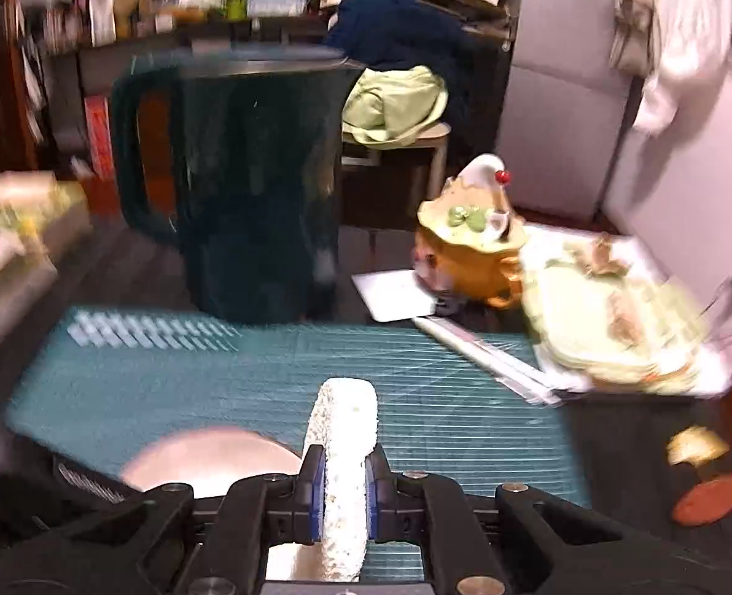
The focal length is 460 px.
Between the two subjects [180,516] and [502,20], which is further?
[502,20]

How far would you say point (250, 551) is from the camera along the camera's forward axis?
0.199ft

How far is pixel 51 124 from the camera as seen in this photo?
1813 millimetres

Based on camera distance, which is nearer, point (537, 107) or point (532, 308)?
point (532, 308)

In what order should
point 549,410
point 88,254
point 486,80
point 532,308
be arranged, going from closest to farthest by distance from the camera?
point 549,410 < point 532,308 < point 88,254 < point 486,80

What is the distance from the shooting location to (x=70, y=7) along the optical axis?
149.2 centimetres

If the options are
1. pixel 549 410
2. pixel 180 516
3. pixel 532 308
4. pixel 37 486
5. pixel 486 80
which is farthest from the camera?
pixel 486 80

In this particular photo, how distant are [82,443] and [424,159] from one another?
3.877ft

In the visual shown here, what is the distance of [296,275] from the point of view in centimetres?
38.6

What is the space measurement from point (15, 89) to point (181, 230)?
203.0cm

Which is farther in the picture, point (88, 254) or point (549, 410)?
point (88, 254)

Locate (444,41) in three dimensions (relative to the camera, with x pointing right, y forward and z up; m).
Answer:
(0.237, 1.192, 0.765)

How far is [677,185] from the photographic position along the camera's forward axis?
4.301 ft

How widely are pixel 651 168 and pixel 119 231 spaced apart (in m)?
1.75

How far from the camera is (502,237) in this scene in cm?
40.3

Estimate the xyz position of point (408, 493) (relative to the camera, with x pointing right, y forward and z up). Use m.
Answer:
(0.009, 0.092, -0.042)

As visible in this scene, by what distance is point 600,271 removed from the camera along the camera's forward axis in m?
0.45

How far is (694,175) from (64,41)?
2672 millimetres

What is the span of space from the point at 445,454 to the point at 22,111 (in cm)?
229.6

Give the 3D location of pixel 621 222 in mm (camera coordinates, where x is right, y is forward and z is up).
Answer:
(1074, 1702, 341)

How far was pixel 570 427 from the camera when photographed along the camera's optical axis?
325 millimetres

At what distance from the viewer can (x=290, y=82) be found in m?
0.29

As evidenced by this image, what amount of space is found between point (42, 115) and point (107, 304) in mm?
2030
